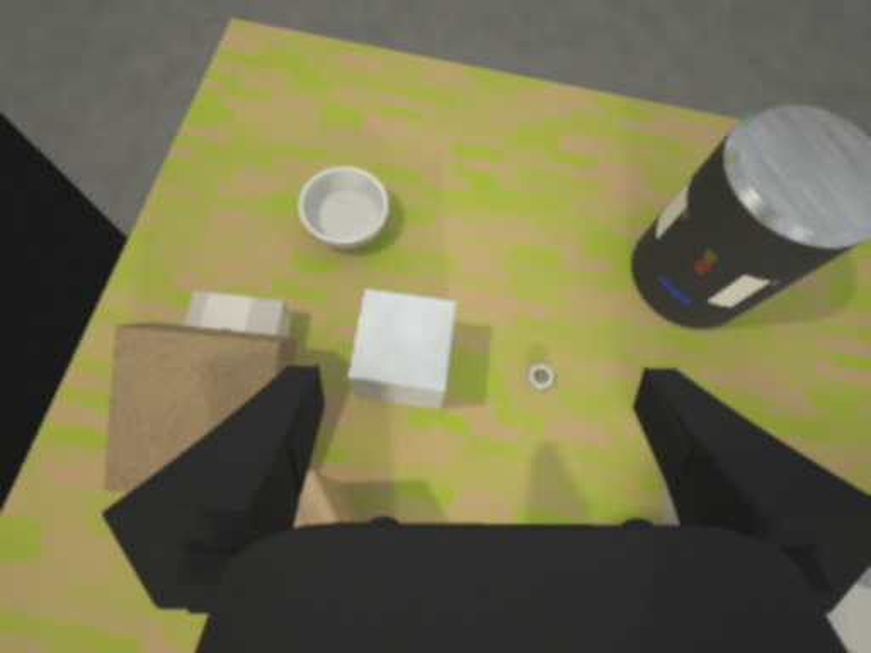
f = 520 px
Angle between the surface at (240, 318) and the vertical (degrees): 90°
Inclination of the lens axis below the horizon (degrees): 70°
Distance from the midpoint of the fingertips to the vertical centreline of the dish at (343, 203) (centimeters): 15.7 centimetres
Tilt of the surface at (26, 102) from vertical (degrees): 90°
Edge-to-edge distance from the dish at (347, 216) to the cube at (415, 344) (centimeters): 4.3 centimetres
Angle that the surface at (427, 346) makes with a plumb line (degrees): 90°
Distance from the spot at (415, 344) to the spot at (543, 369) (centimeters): 8.4 centimetres
